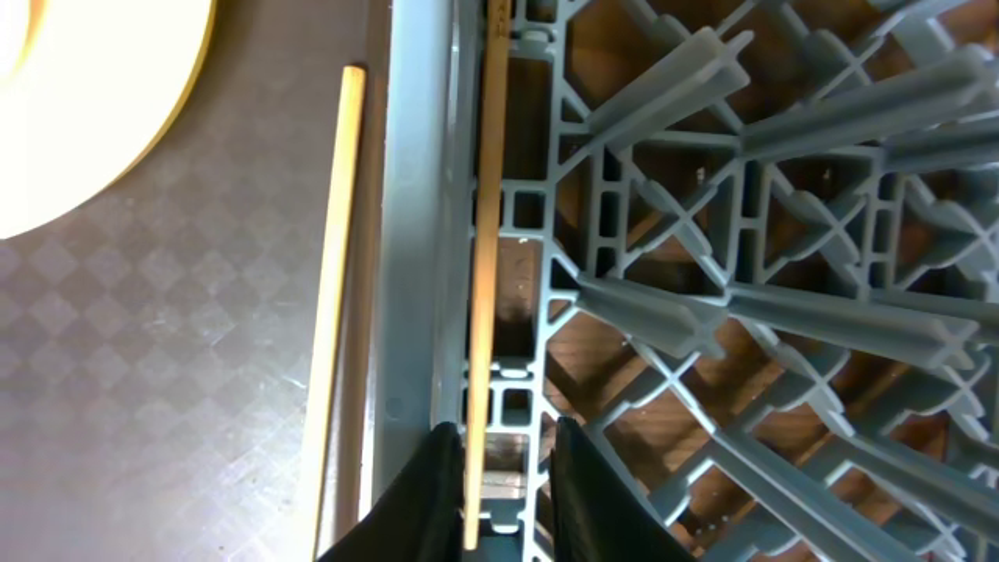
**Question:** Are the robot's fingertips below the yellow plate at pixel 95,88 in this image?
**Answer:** Yes.

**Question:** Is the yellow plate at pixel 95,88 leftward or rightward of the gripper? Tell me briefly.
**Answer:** It's left for the yellow plate at pixel 95,88.

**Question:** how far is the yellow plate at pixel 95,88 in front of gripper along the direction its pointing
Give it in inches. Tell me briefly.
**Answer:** That'd be 4.0 inches.

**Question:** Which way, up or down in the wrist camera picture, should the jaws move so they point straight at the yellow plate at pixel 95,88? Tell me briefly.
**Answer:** Needs to go up.

